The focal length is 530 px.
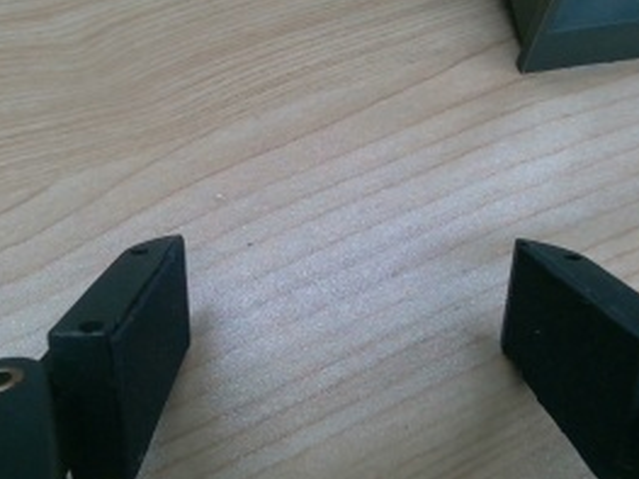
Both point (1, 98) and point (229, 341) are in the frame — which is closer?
point (229, 341)

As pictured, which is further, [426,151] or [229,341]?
[426,151]

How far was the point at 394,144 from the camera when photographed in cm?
13.7

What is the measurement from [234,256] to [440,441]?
58mm

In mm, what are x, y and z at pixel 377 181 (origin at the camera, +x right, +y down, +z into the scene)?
(14, -14, 131)

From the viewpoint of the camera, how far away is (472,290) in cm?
11.8

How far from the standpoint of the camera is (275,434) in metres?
0.102

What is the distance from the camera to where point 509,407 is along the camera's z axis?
0.107 meters

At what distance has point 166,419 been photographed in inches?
4.03

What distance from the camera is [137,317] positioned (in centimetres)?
7.0

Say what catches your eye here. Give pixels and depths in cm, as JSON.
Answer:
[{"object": "basket", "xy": [632, 27], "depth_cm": 14.4}]

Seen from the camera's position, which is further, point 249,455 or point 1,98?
point 1,98

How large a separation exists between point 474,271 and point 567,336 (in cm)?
4.2

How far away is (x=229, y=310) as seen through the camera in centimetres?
11.4

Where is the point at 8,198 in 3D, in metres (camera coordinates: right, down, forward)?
(-0.075, -0.010, 0.124)

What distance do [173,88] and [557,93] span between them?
0.344ft

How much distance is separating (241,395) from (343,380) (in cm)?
2.1

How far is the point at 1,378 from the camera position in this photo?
0.209 ft
